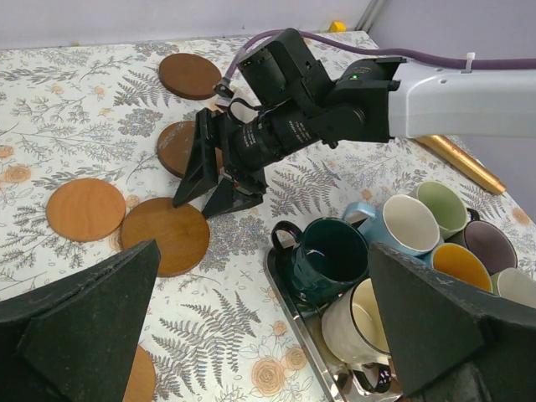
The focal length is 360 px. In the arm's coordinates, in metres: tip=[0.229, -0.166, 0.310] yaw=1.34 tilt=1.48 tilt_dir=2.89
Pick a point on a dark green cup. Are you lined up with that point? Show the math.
Dark green cup: at (328, 280)
Going straight down, the gripper lands at: (182, 374)
Offset right in the picture ≈ 0.141 m
Offset up in the picture ≈ 0.091 m
Picture right, in the arm's axes = (cos(yaw), sin(yaw)) = (cos(1.34), sin(1.34)) = (0.229, 0.973)
Picture up, in the arm's axes = (-sin(yaw), cos(yaw)) = (-0.973, 0.229)
Move = offset right × picture right + offset up × picture up = 0.141 × (0.229, 0.973) + 0.091 × (-0.973, 0.229) = (-0.056, 0.158) m
New position = tip + move = (0.229, -0.166) + (-0.056, 0.158) = (0.173, -0.008) m
Distance to move = √((-0.056)² + 0.158²) = 0.168 m
Lined up (within 0.02 m)? 0.168 ≥ 0.02, so no
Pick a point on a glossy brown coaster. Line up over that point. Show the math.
Glossy brown coaster: at (172, 225)
Going straight down, the gripper lands at: (182, 374)
Offset right in the picture ≈ -0.036 m
Offset up in the picture ≈ 0.171 m
Picture right, in the arm's axes = (cos(yaw), sin(yaw)) = (cos(1.34), sin(1.34)) = (0.229, 0.973)
Picture up, in the arm's axes = (-sin(yaw), cos(yaw)) = (-0.973, 0.229)
Move = offset right × picture right + offset up × picture up = -0.036 × (0.229, 0.973) + 0.171 × (-0.973, 0.229) = (-0.175, 0.004) m
New position = tip + move = (0.229, -0.166) + (-0.175, 0.004) = (0.054, -0.162) m
Distance to move = √((-0.175)² + 0.004²) = 0.175 m
Already lined up (within 0.02 m)? 0.175 ≥ 0.02, so no
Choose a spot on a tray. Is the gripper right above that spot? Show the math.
Tray: at (293, 307)
Going straight down, the gripper lands at: (182, 374)
Offset right in the picture ≈ 0.127 m
Offset up in the picture ≈ 0.083 m
Picture right, in the arm's axes = (cos(yaw), sin(yaw)) = (cos(1.34), sin(1.34)) = (0.229, 0.973)
Picture up, in the arm's axes = (-sin(yaw), cos(yaw)) = (-0.973, 0.229)
Move = offset right × picture right + offset up × picture up = 0.127 × (0.229, 0.973) + 0.083 × (-0.973, 0.229) = (-0.052, 0.143) m
New position = tip + move = (0.229, -0.166) + (-0.052, 0.143) = (0.177, -0.023) m
Distance to move = √((-0.052)² + 0.143²) = 0.152 m
Lined up (within 0.02 m)? 0.152 ≥ 0.02, so no
